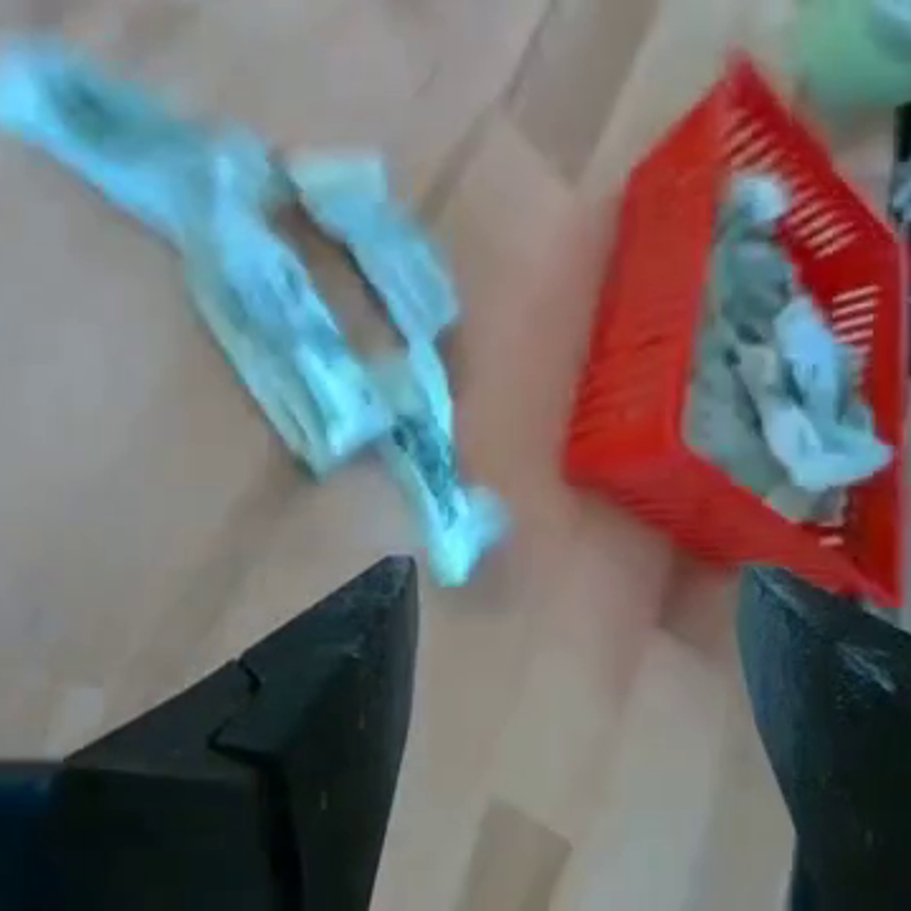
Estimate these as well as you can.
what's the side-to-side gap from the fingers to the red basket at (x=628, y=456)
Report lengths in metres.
Right 0.020 metres.
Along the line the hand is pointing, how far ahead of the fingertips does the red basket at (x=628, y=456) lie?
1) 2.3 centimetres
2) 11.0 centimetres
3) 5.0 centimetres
2)
